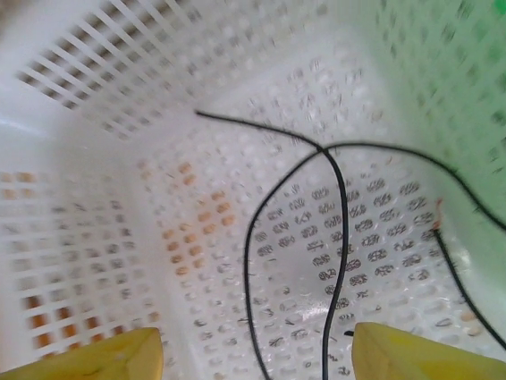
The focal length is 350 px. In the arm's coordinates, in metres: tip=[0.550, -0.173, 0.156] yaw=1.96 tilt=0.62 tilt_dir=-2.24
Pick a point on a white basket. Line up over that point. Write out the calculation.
White basket: at (111, 200)
Spot straight below the gripper: (325, 286)
Error right in the picture ≈ -0.145 m
Error up in the picture ≈ 0.058 m
Picture right, in the arm's axes = (cos(yaw), sin(yaw)) = (cos(1.96), sin(1.96)) = (-0.379, 0.925)
Picture up, in the arm's axes = (-sin(yaw), cos(yaw)) = (-0.925, -0.379)
Move = error right × picture right + error up × picture up = -0.145 × (-0.379, 0.925) + 0.058 × (-0.925, -0.379) = (0.001, -0.156) m
Goal = tip + move = (0.550, -0.173) + (0.001, -0.156) = (0.551, -0.329) m
Distance to move = √(0.001² + (-0.156)²) = 0.156 m
Lined up already (within 0.02 m)? 0.156 ≥ 0.02, so no
